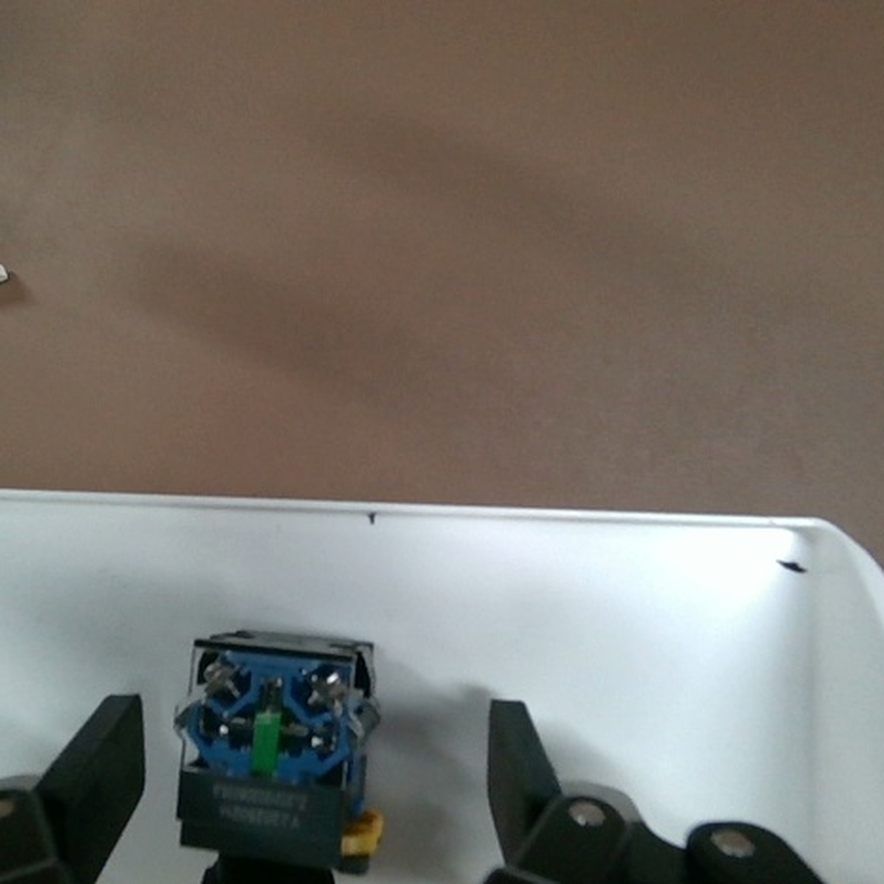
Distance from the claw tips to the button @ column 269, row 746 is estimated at 2.2 cm.
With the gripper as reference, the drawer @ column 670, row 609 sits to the right.
